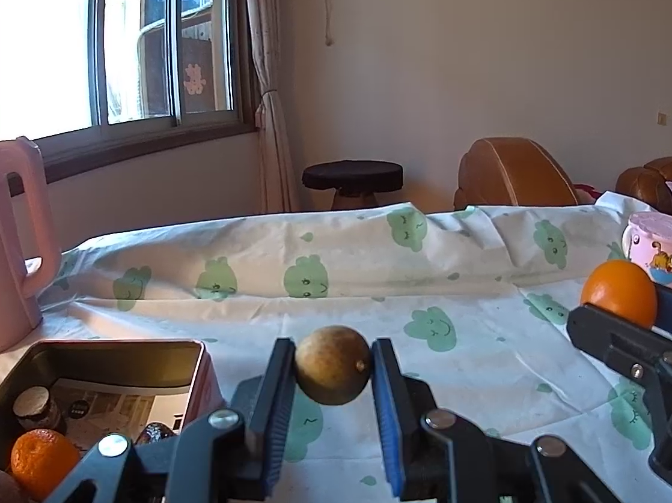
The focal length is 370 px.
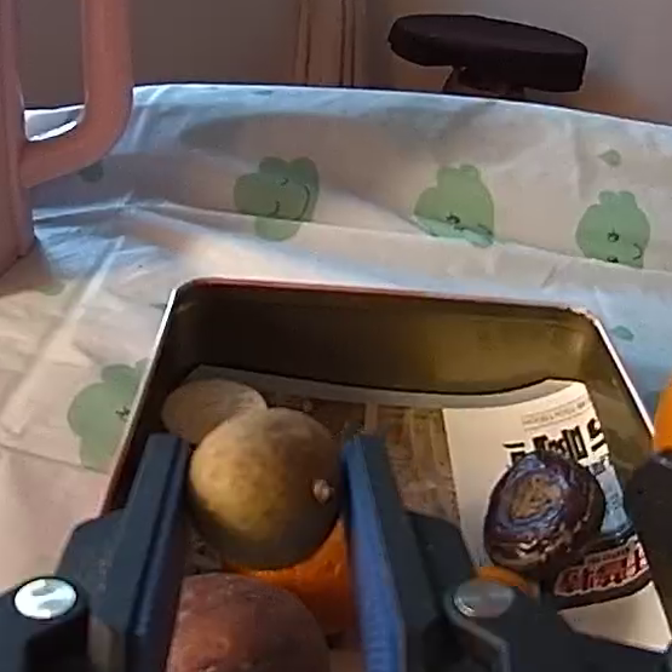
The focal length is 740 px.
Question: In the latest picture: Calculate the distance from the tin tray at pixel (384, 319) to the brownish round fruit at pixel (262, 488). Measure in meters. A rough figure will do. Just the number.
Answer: 0.16

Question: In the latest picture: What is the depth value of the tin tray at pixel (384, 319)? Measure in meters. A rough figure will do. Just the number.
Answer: 0.26

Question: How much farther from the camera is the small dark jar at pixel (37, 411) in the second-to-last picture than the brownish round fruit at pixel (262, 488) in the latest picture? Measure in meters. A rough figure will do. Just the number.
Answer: 0.06

